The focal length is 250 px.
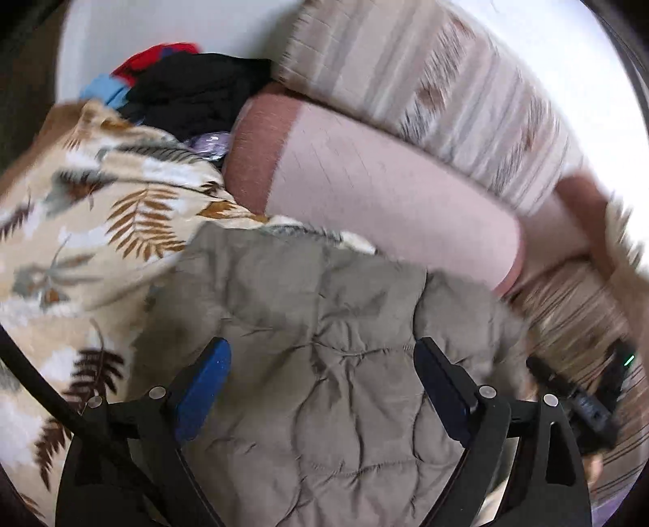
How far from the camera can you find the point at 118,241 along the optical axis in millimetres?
251

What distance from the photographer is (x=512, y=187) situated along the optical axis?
0.470m

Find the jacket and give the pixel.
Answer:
(324,345)

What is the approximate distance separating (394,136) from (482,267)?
0.380 meters

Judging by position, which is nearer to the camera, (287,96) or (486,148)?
(287,96)

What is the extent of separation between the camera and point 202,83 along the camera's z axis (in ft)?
1.166

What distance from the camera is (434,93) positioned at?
0.332 m

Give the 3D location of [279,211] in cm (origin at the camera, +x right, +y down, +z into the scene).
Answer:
(-7.7, -10.4, 42.7)

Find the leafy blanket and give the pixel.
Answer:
[102,226]

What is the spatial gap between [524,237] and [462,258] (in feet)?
0.864

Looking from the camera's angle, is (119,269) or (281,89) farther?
(281,89)

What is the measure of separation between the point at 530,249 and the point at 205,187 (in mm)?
863

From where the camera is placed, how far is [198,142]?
1.249 feet

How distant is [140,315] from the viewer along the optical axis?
222mm

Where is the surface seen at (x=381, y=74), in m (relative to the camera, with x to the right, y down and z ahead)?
(0.097, -0.327, 0.312)

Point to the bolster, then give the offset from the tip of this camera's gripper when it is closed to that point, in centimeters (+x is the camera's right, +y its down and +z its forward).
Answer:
(385,194), offset (11.2, -17.1, 29.1)

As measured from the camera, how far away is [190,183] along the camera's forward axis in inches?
13.59

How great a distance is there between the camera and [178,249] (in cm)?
28.8

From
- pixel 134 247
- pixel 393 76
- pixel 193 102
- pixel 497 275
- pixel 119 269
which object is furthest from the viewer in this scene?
pixel 497 275

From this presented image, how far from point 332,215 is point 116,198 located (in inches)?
14.64
